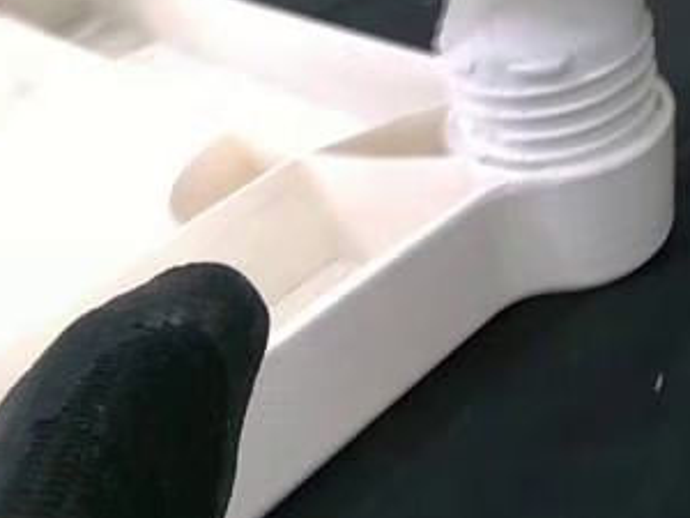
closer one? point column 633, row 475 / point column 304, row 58 Point column 633, row 475
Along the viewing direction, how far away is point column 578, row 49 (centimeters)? Approximately 20.6 cm
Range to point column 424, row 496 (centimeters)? Approximately 21.3 cm
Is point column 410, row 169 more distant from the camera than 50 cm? No
